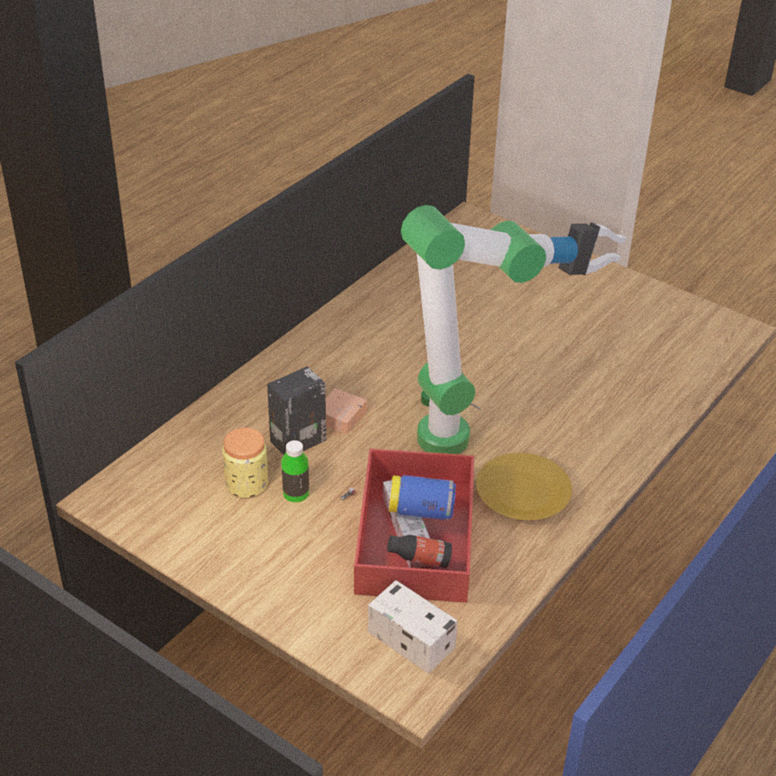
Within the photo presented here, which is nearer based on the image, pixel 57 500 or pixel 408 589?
pixel 408 589

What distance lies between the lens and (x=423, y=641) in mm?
2127

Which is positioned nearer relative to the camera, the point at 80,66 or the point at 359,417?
the point at 359,417

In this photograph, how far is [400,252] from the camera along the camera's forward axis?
3.12 metres

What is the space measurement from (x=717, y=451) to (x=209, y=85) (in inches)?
102.54

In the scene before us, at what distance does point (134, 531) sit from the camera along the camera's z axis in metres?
2.40

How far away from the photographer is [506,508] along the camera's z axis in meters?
2.45

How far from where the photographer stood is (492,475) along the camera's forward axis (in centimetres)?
251.8

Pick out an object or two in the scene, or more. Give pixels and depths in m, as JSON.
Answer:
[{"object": "box", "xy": [344, 410], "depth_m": 2.623}, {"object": "bottle", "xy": [295, 473], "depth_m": 2.417}]

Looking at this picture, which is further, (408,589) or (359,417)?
(359,417)

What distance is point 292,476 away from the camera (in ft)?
7.95

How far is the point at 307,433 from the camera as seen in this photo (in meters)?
2.55

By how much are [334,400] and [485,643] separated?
0.65m

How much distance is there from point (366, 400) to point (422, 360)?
210 mm

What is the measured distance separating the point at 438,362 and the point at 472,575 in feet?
1.32

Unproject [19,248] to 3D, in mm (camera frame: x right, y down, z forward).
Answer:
(-994, -376, 3510)

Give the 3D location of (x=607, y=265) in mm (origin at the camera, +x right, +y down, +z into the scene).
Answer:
(523, -290, 3090)

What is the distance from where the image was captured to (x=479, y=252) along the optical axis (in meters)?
2.28
